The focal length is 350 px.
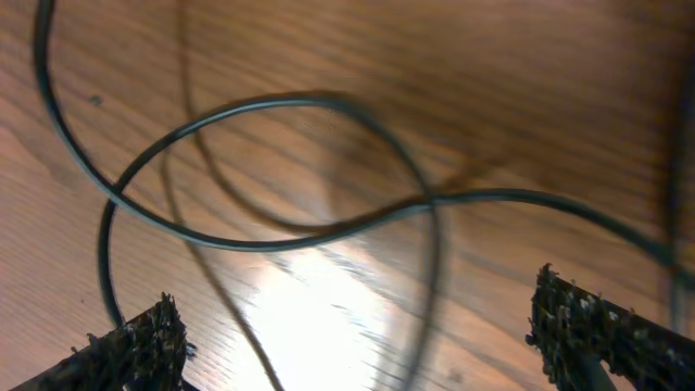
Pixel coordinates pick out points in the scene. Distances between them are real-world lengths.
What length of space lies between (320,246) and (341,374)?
0.059 m

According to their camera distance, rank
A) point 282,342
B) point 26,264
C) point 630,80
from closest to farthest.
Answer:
1. point 630,80
2. point 282,342
3. point 26,264

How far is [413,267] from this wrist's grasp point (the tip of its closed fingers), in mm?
60

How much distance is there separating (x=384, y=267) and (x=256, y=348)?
75 mm

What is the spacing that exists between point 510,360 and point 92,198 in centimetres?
21.4

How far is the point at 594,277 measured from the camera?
13.1 centimetres

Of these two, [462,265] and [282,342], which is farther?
[282,342]

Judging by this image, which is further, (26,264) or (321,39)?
(26,264)

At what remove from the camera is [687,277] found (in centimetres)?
12.4

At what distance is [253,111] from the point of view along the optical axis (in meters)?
0.158

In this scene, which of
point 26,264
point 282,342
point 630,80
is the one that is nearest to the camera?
point 630,80

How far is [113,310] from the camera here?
0.615ft

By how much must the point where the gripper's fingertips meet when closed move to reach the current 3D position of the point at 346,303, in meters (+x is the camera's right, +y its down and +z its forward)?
(0.001, 0.013, 0.061)

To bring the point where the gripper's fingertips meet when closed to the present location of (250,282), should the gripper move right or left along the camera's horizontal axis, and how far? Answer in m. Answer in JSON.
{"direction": "left", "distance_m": 0.044}

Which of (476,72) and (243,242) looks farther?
(243,242)

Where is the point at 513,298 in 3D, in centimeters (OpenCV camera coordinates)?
(6.7, 4.1, 13.8)

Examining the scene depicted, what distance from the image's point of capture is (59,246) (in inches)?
7.60

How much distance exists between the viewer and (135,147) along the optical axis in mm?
175

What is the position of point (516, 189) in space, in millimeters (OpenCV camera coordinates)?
(66, -2, 135)

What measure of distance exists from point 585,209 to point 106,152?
0.219 m

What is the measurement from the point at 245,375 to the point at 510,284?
0.130 m

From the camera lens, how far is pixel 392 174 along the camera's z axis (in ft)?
0.478

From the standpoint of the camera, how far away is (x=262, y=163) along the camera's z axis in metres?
0.159

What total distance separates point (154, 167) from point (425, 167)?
0.428 feet

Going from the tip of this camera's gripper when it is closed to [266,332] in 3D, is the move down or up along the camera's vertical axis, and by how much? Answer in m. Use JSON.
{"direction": "down", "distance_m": 0.031}

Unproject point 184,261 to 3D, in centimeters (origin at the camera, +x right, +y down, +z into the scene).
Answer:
(-7.9, 3.3, 17.4)

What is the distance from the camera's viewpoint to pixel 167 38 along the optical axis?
6.53 inches
